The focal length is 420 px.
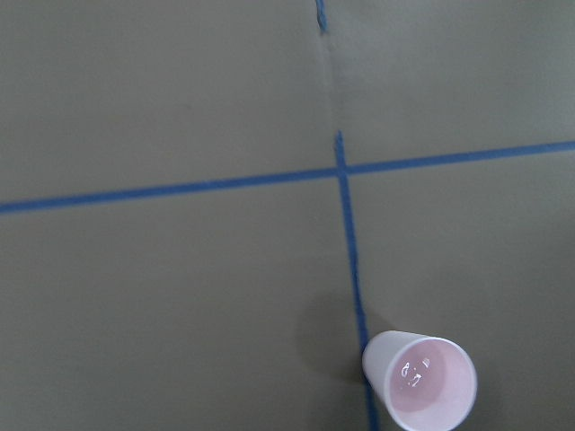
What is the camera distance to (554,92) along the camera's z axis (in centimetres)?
46.8

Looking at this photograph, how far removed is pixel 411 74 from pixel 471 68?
0.070m

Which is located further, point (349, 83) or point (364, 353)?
point (349, 83)

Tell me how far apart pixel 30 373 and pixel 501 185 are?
494mm

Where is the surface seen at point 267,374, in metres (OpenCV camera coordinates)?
(-0.019, 0.148, 0.394)

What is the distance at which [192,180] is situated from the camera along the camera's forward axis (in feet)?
1.310

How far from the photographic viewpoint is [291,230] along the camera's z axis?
410mm

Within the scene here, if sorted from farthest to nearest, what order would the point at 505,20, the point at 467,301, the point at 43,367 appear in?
the point at 505,20, the point at 467,301, the point at 43,367

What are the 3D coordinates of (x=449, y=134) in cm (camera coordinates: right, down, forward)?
(17.2, -8.9, 44.4)

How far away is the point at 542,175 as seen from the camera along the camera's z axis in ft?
1.498

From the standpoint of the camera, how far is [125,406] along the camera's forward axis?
0.374 m

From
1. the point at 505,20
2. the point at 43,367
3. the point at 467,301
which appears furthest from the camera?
the point at 505,20

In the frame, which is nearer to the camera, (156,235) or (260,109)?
(156,235)

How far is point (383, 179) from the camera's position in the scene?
429 millimetres

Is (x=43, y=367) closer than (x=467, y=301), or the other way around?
(x=43, y=367)

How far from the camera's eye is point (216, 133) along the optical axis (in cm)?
40.7

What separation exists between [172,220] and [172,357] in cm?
12.6

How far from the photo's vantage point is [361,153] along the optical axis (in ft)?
1.402

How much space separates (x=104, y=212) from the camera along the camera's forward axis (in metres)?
0.385

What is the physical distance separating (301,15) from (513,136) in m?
0.262

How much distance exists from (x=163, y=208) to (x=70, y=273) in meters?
0.099

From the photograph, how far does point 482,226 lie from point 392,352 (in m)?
0.183

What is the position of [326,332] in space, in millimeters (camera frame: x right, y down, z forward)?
(38, 112, 407)
